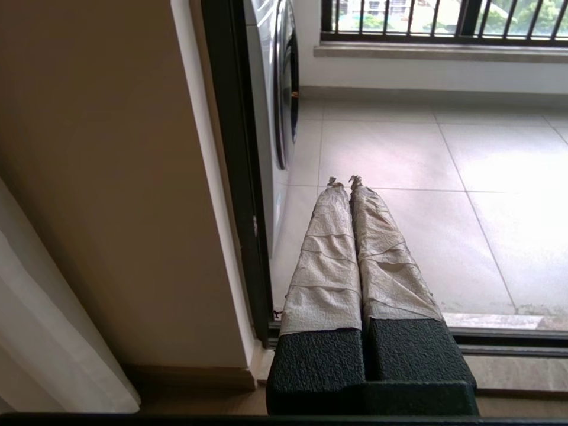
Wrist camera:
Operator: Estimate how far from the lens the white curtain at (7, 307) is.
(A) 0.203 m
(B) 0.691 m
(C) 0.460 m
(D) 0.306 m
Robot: B
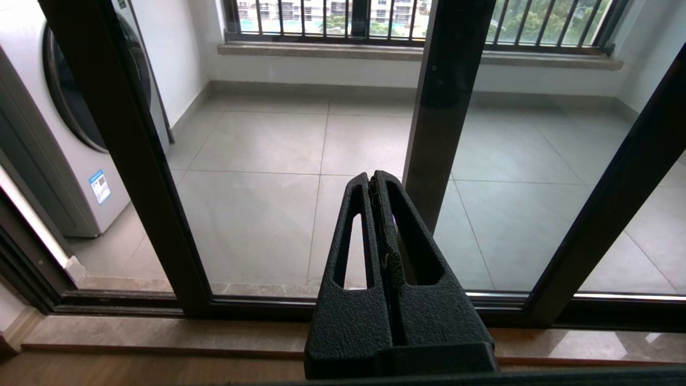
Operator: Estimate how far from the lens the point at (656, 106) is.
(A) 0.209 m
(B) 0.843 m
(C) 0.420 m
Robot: C
